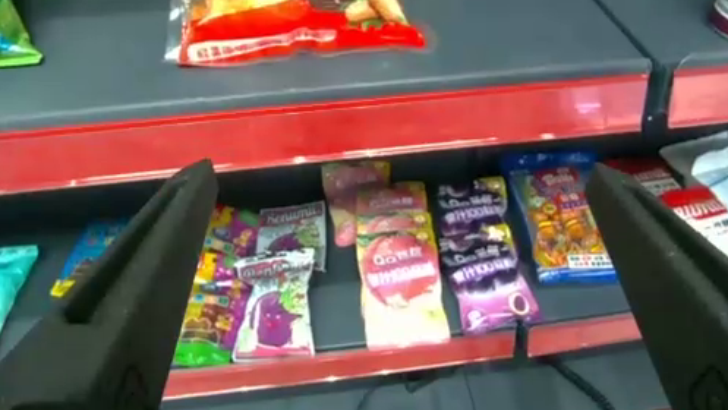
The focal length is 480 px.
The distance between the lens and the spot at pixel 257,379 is 64 centimetres.
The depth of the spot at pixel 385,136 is 32 centimetres.
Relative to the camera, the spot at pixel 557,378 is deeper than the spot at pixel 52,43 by 61 centimetres.
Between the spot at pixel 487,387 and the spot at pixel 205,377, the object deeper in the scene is the spot at pixel 487,387.
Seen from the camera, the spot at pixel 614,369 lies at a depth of 99 centimetres.
